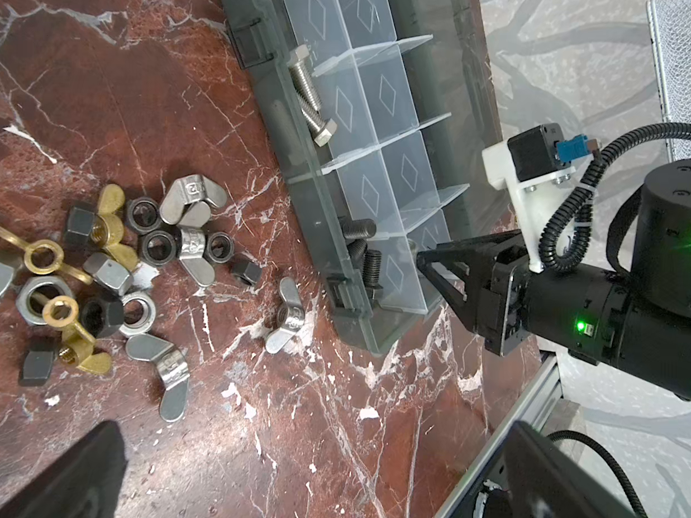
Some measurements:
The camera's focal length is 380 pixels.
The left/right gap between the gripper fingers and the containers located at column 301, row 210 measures 1.2 cm left.
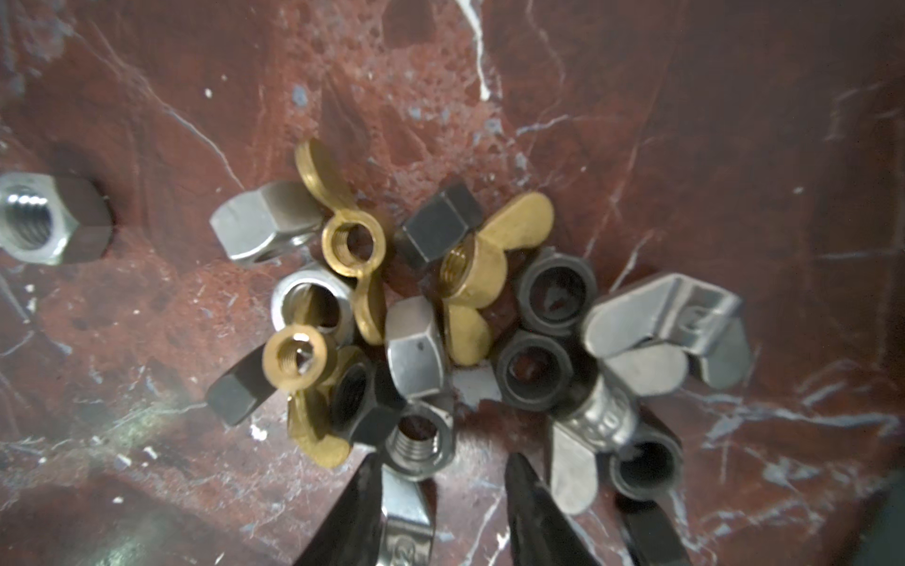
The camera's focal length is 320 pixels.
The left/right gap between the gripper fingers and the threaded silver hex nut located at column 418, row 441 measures 0.9 cm left.
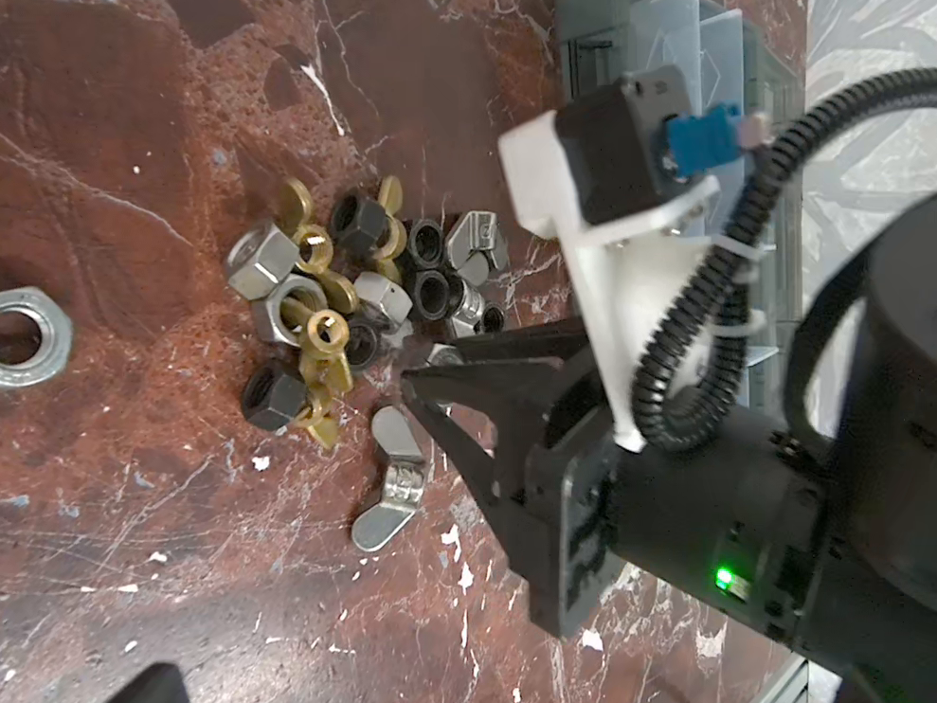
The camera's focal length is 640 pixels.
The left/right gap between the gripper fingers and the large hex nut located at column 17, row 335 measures 13.8 cm left.
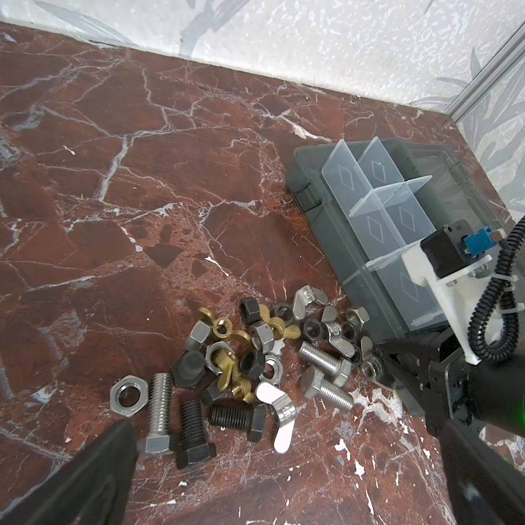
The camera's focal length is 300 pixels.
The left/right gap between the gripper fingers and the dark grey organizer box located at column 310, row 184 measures 2.3 cm right.
